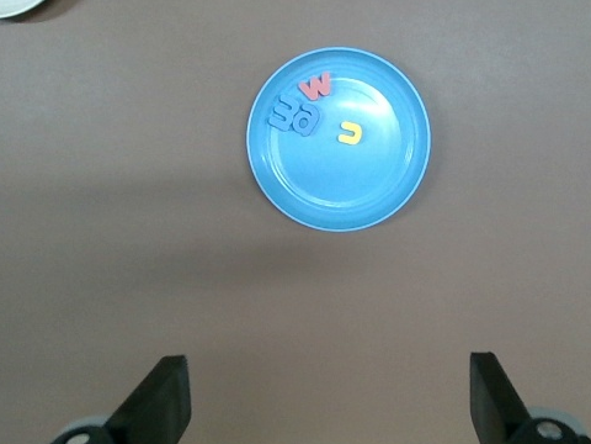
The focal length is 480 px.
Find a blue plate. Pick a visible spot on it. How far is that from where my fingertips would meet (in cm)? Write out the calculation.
Where the fingertips would meet: at (330, 360), depth ≈ 16.4 cm
Blue plate: at (339, 130), depth ≈ 53.0 cm
Ahead = object depth - fingertip depth = 53.0 - 16.4 = 36.6 cm
Right of the fingertips ≈ -1.5 cm
Down from the fingertips ≈ -12.3 cm
Straight-line distance = √(ahead² + right² + down²) = √(36.6² + (-1.5)² + (-12.3)²) = 38.6 cm
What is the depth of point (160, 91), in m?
0.530
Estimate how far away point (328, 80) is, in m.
0.518
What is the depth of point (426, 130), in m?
0.510
